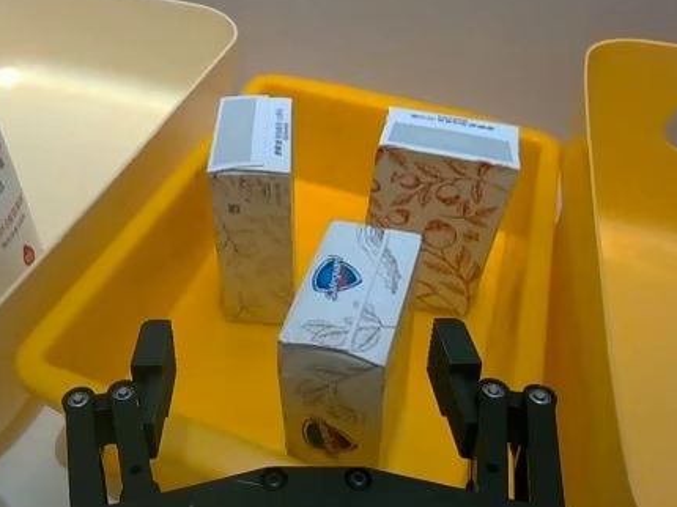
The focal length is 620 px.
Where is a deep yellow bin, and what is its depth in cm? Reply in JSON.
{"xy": [156, 271], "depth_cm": 29.4}
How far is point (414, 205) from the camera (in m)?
0.288
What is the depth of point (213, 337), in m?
0.315
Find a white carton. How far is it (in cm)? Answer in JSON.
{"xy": [251, 151], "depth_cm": 26.3}
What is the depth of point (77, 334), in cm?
24.3
